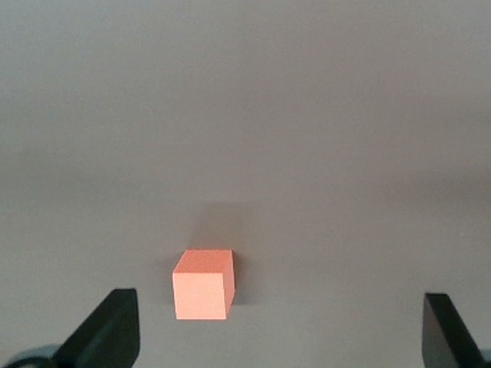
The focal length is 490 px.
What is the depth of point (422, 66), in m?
0.559
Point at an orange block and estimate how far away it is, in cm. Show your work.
Location: (204, 287)
Edge pixels: (204, 249), (204, 318)
Span in pixels = 318 - 249 = 69 px
Actual span ≈ 8.3 cm
Distance from the camera = focal length × actual span / span in pixels = 490 × 8.3 / 69 = 58.9 cm
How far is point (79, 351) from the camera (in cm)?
11.5
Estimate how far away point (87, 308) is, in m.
0.641
